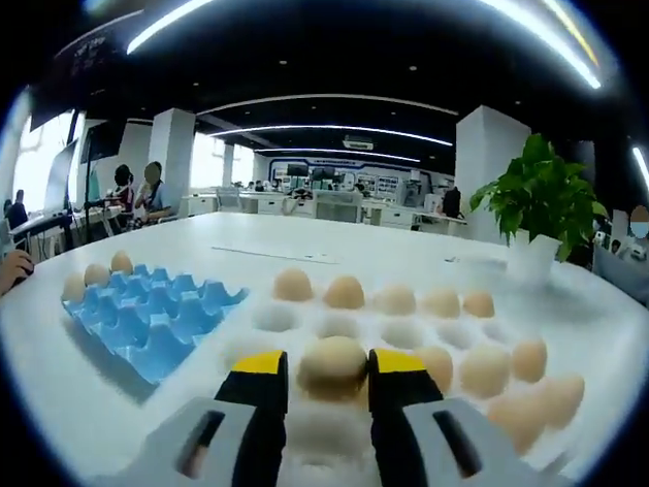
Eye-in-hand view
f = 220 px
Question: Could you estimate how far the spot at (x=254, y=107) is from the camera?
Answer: It's 374.3 centimeters away.

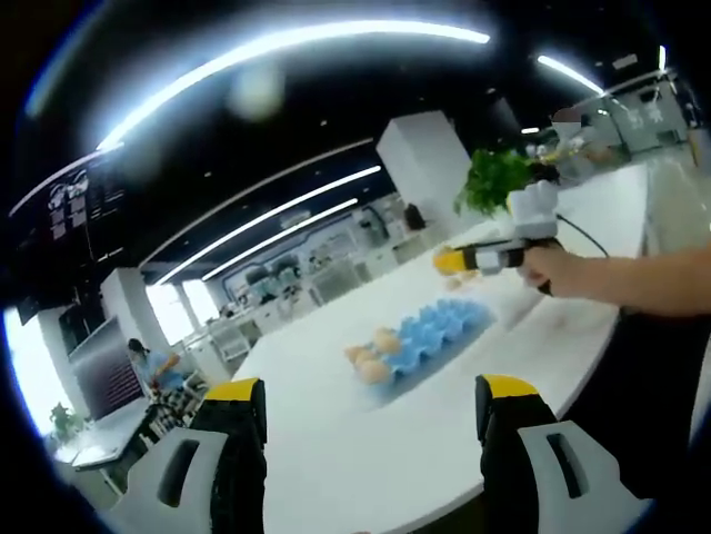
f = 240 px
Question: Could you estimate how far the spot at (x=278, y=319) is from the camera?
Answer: It's 272.4 centimeters away.

